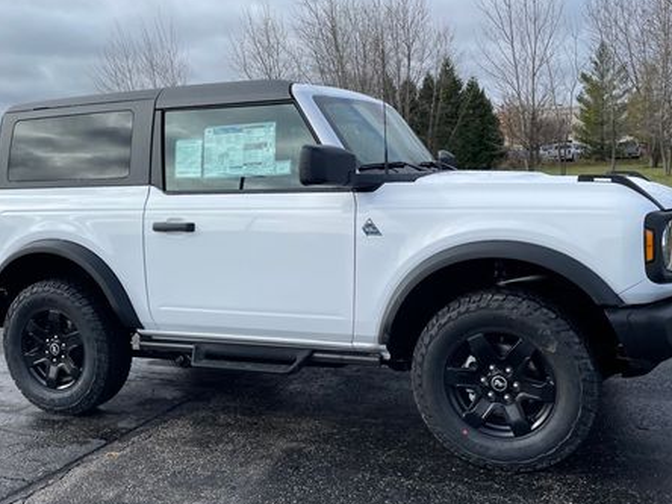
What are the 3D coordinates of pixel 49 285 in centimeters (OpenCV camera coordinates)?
(-183, 21, 471)

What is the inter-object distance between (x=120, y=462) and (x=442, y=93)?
80.0 ft

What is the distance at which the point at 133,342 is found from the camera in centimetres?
467

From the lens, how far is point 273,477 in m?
3.72

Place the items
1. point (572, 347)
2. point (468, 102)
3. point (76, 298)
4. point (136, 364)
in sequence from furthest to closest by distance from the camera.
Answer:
point (468, 102) > point (136, 364) > point (76, 298) > point (572, 347)

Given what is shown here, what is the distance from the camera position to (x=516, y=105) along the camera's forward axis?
2548 centimetres

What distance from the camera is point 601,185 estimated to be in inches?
139

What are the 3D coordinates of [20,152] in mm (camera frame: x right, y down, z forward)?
(-2090, -662, 4882)

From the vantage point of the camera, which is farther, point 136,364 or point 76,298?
point 136,364

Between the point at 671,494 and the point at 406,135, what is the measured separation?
2617 mm

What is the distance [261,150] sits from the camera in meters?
4.16

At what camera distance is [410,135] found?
5050 mm

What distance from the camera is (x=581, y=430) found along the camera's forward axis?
349 centimetres

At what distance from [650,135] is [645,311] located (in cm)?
3550

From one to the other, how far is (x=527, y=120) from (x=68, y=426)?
2314cm

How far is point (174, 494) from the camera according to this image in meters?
3.56

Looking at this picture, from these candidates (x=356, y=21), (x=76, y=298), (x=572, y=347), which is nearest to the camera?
(x=572, y=347)

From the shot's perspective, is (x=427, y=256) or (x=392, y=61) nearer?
(x=427, y=256)

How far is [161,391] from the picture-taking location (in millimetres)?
5250

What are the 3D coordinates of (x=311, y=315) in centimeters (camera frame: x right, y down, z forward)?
(-13, 34, 399)

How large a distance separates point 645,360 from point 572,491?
0.69m

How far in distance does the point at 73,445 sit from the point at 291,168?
202 cm
